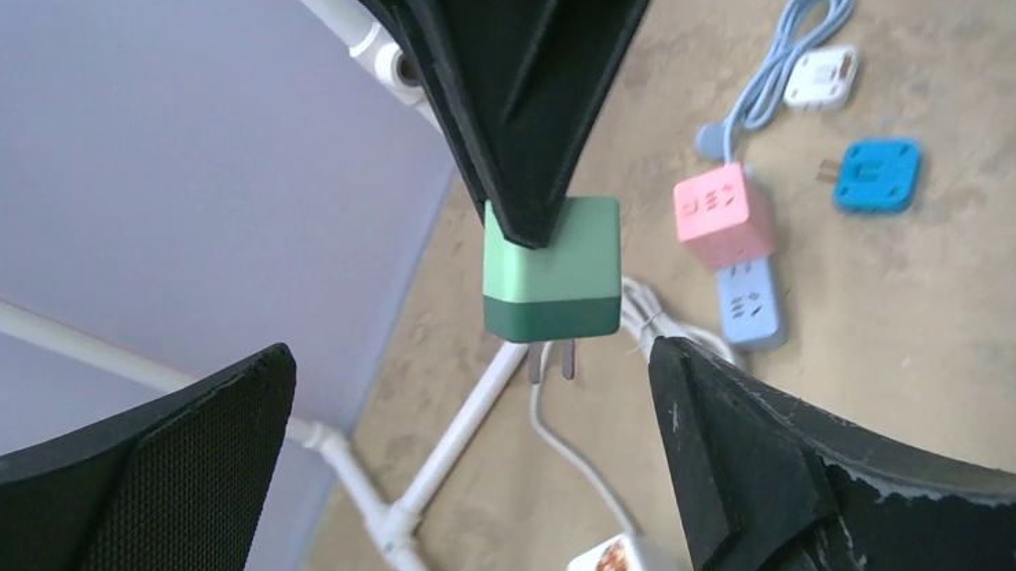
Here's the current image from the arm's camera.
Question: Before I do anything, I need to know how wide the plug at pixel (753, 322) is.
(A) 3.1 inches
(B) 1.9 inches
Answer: (B) 1.9 inches

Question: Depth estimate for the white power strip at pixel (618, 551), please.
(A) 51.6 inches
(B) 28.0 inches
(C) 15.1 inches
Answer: (C) 15.1 inches

